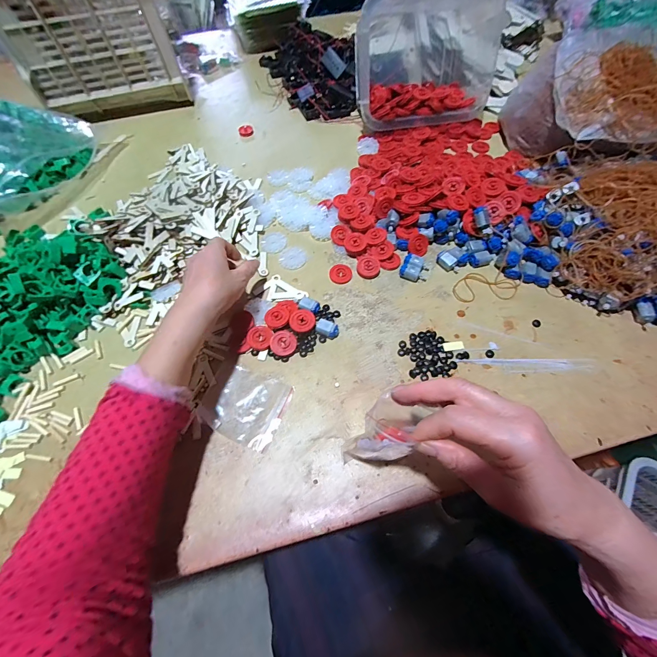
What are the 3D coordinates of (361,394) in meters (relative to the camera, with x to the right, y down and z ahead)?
(0.039, 0.077, 0.373)

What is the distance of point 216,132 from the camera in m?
0.631

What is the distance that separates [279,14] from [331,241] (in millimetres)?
595

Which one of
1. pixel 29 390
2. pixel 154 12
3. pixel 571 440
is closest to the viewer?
pixel 571 440

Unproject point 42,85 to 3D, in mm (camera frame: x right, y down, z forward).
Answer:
(-523, -445, 584)

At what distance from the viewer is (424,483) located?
0.320 meters

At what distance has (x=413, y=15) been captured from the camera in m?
0.604

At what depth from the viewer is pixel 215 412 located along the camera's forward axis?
1.203ft

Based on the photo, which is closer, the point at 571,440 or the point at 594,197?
the point at 571,440

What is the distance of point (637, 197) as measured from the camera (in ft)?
1.299

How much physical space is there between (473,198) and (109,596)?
56.8cm

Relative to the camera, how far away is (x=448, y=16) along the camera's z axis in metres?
0.595

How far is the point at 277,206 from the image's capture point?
0.519 meters

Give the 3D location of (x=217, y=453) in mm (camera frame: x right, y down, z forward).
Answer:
(-121, 136, 346)

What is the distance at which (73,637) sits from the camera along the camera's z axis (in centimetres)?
17.7

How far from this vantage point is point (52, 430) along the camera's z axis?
35.9cm

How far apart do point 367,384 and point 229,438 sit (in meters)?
0.167

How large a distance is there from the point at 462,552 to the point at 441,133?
701 mm

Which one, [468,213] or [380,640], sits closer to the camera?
[380,640]

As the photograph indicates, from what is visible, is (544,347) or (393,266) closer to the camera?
(544,347)

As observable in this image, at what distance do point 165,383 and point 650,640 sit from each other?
0.406 metres

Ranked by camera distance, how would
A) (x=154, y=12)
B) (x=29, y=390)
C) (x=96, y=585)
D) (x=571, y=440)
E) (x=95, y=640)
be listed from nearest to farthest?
(x=95, y=640)
(x=96, y=585)
(x=571, y=440)
(x=29, y=390)
(x=154, y=12)

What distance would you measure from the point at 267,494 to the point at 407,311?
10.81 inches
